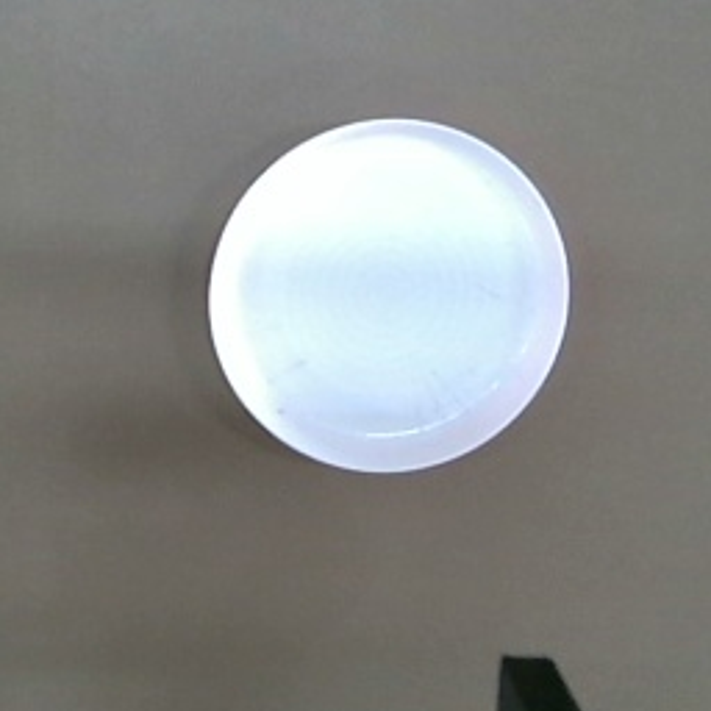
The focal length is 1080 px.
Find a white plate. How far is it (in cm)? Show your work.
Position in the image: (387, 298)
Endpoints: (261, 422), (515, 169)
Apparent size = sqrt((515 - 261)**2 + (422 - 169)**2) = 359 px
Real size ~ 18.4 cm
Distance from the camera = focal length * real size / apparent size = 1080 * 18.4 / 359 = 55.4 cm
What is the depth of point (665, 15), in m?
0.548
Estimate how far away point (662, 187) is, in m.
0.564
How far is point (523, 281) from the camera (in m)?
0.562
